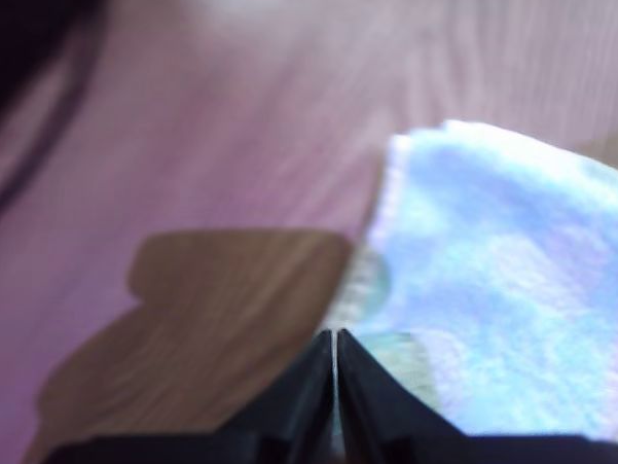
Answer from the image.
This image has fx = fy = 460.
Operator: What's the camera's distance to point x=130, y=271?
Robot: ~18.2 cm
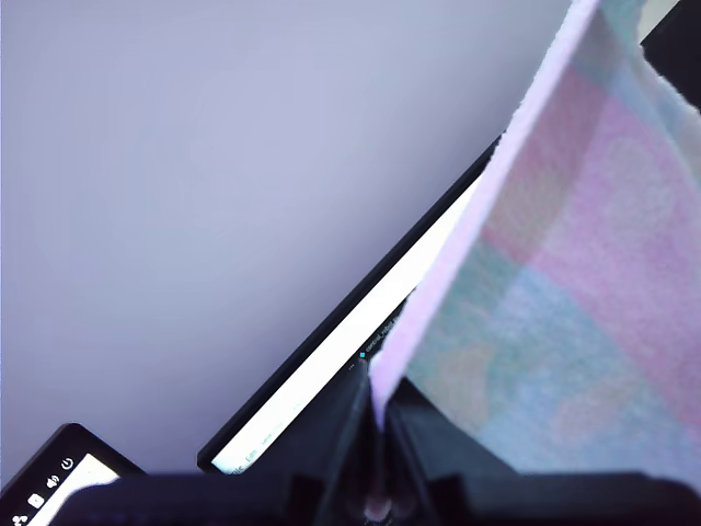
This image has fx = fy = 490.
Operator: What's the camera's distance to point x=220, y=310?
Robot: ~35.7 cm
